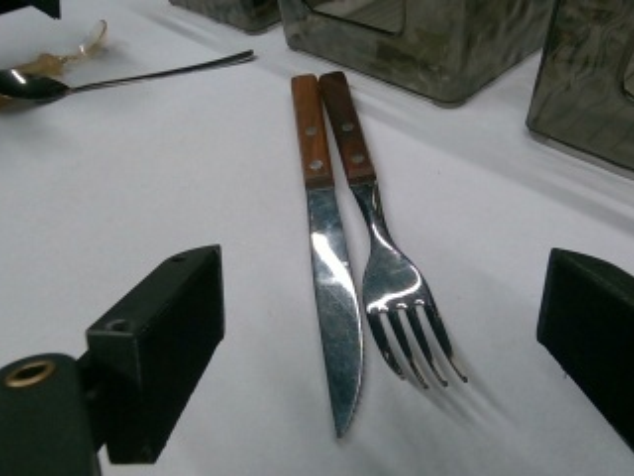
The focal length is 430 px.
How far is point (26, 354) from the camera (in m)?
0.157
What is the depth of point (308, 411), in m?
0.129
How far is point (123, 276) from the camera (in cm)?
17.8
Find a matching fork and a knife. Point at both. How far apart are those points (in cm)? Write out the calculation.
Matching fork: pixel (395, 288), depth ≈ 15.5 cm
Knife: pixel (337, 302), depth ≈ 15.3 cm
Gap across the image ≈ 2.1 cm
Depth gap = 15.5 − 15.3 = 0.2 cm
Straight-line distance = √(gap across the image² + depth gap²) = √(2.1² + 0.2²) = 2.1 cm
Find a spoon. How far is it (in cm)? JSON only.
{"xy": [10, 84], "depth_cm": 29.0}
